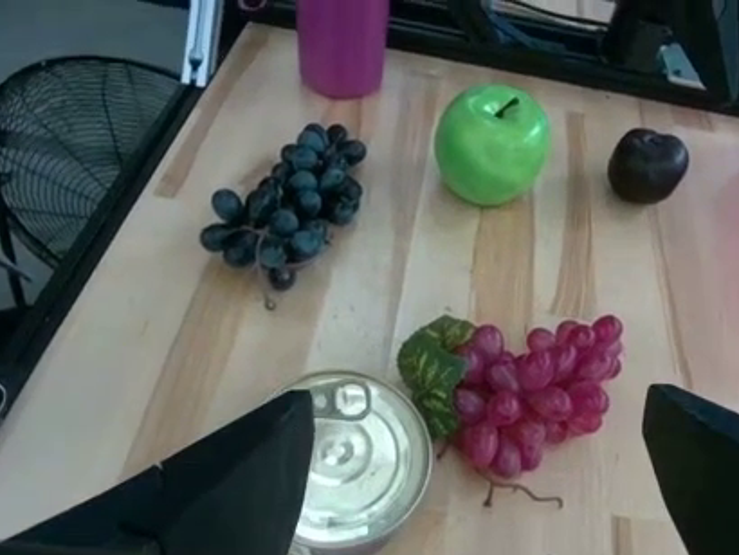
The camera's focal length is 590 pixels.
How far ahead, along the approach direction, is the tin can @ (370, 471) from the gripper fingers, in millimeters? 131
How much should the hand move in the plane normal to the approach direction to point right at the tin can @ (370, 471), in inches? left: 1.6, down: 4.1
